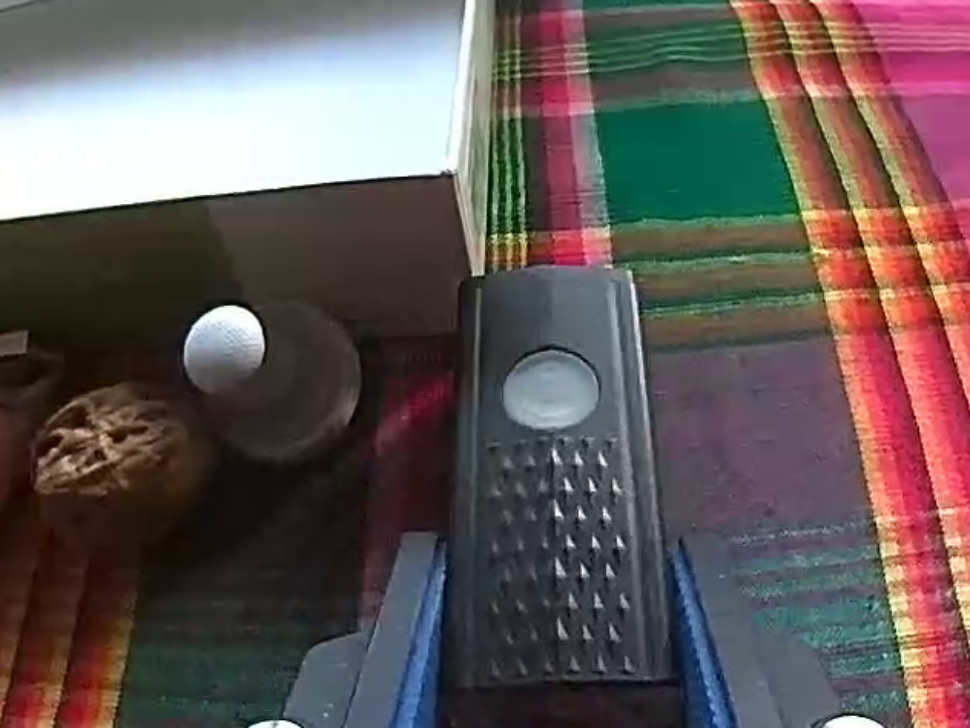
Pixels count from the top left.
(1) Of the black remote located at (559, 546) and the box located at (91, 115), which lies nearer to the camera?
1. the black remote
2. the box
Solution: 1
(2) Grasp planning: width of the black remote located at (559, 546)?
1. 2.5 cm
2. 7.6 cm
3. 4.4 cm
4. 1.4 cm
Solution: 1
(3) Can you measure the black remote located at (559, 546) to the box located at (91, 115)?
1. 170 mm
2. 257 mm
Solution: 1
